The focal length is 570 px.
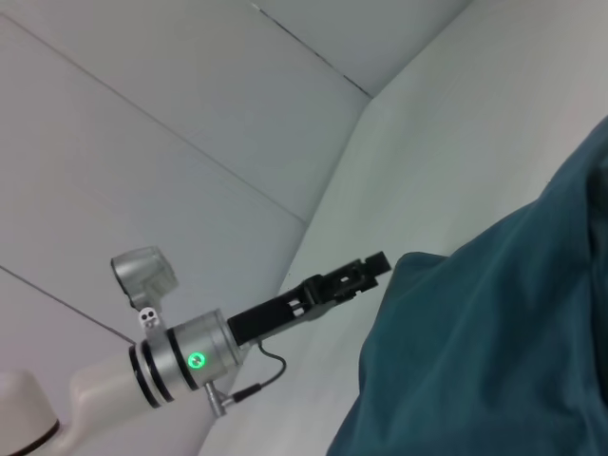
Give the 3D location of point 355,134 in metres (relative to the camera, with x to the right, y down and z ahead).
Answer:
(0.100, -0.210, 1.260)

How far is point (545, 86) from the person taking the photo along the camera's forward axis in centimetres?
59.4

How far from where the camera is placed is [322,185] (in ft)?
3.976

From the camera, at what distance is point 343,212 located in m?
0.994

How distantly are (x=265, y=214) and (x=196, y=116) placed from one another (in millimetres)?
235

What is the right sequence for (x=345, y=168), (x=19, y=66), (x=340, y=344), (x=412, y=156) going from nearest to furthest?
(x=340, y=344), (x=412, y=156), (x=19, y=66), (x=345, y=168)

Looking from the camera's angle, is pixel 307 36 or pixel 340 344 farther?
pixel 307 36

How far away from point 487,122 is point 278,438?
1.444 ft

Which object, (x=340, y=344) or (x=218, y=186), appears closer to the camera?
(x=340, y=344)

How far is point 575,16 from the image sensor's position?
634mm

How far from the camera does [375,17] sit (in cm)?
115.2

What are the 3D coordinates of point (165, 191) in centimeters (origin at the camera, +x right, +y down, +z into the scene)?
(-26.5, -7.1, 105.9)

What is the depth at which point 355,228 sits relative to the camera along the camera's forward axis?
880mm

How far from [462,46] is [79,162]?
67.8cm

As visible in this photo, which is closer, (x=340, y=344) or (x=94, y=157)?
(x=340, y=344)

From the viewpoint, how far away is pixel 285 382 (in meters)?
0.758

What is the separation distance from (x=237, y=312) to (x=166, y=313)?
0.125 metres

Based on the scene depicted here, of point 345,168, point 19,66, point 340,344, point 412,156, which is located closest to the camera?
point 340,344

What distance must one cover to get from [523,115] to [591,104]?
0.348 ft

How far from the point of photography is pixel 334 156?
1.248m

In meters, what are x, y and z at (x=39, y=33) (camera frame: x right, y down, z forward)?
(-0.485, -0.352, 1.041)

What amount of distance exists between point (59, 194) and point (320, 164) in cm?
51.7

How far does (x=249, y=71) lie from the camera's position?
1.206 m
